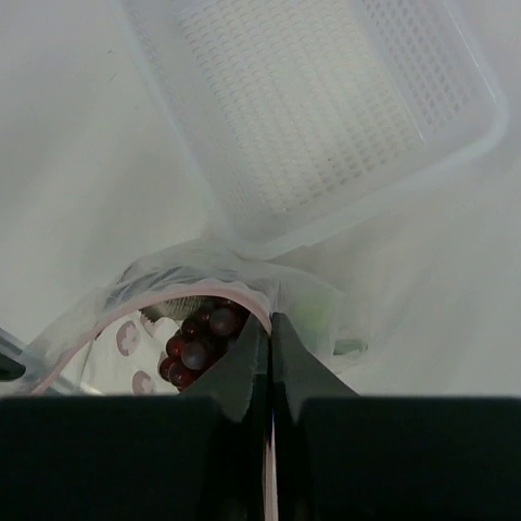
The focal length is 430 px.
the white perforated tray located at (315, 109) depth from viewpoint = 45.9 cm.
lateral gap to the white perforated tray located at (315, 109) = Right 4.7 cm.
